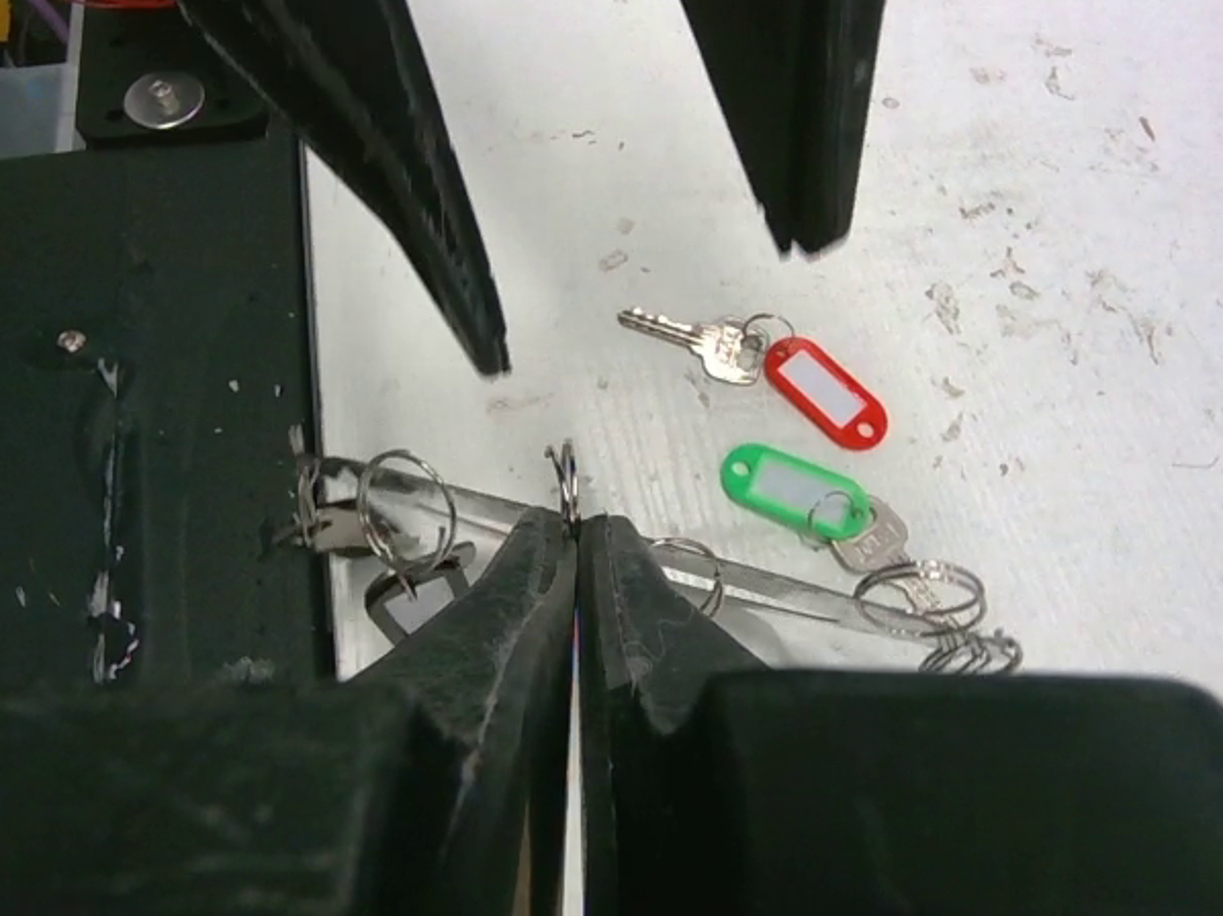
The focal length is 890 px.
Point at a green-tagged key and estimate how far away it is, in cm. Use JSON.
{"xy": [794, 491], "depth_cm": 28.8}
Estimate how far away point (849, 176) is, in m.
0.135
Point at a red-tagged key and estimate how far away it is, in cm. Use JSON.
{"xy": [800, 369], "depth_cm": 30.9}
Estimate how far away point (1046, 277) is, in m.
0.334
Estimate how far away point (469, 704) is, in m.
0.071
